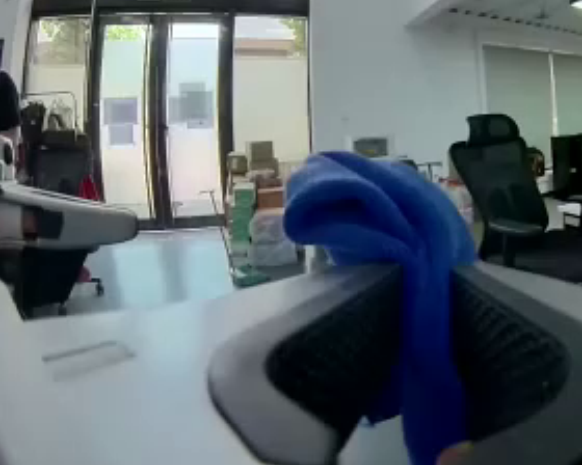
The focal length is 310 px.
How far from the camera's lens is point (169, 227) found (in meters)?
3.955

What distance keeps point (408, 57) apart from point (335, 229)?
12.604 feet

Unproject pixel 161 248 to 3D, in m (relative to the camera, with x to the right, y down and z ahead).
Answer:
(-1.300, 0.197, 3.501)

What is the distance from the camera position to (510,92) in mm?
3360

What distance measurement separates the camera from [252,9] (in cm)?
319.8

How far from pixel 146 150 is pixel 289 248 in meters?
2.133

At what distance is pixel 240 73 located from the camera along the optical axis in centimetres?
347.5

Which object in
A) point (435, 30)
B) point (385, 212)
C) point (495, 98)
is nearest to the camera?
point (385, 212)

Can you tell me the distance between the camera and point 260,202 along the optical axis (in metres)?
2.835

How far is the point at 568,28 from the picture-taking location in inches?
108.92

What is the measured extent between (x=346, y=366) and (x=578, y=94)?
599.8 cm

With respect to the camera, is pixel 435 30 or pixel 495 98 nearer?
pixel 435 30

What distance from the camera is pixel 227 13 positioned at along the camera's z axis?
3.228 m

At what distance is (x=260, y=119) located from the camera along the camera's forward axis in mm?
3625

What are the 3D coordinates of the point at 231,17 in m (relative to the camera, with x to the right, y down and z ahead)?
(-0.869, -2.316, 3.257)

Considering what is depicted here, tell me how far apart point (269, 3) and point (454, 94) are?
2.566 m

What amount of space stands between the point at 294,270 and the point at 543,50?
15.169 feet

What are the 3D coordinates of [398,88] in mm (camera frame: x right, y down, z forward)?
(1156, -1632, 3256)

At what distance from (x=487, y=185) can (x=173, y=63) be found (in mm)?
3555

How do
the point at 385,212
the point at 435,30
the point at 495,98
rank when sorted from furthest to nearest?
the point at 495,98, the point at 435,30, the point at 385,212

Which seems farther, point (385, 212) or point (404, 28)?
point (404, 28)

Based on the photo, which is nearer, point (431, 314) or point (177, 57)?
point (431, 314)

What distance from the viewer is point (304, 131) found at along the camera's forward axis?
11.996ft
